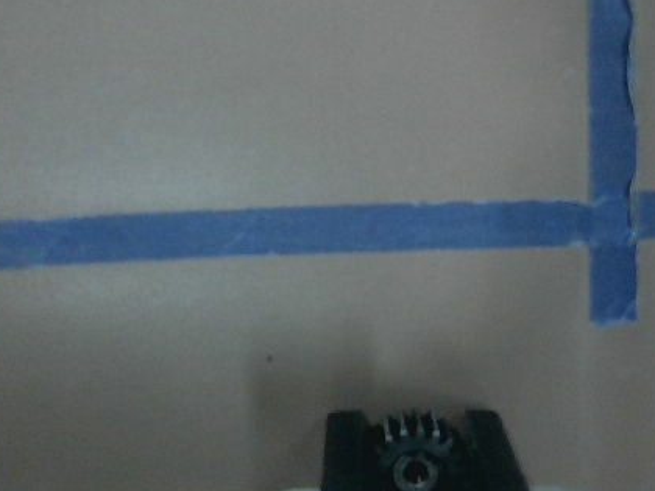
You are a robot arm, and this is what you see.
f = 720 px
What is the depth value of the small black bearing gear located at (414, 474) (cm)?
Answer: 14.6 centimetres.
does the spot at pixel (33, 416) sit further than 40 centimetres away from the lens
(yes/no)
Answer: No.
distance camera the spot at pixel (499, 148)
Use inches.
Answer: 5.7 inches.
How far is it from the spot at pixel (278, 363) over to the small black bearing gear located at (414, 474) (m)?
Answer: 0.035 metres.
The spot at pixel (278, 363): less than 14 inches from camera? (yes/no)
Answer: Yes.
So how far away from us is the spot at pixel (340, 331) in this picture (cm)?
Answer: 15.3 centimetres.
